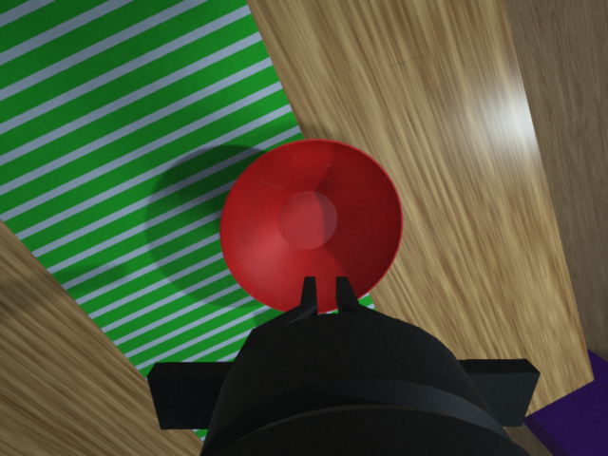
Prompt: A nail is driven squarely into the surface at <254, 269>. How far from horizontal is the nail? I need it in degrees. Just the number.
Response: 45

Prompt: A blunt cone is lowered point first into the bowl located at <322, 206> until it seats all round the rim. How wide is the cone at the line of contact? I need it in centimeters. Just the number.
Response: 12.2

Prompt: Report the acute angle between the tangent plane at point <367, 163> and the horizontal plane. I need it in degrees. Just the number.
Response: 57

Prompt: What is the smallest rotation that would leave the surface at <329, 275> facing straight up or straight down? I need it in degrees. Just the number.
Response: 40

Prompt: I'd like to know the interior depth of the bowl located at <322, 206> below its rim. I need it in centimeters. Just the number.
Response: 3.4

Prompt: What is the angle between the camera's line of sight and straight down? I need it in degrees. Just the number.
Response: 20

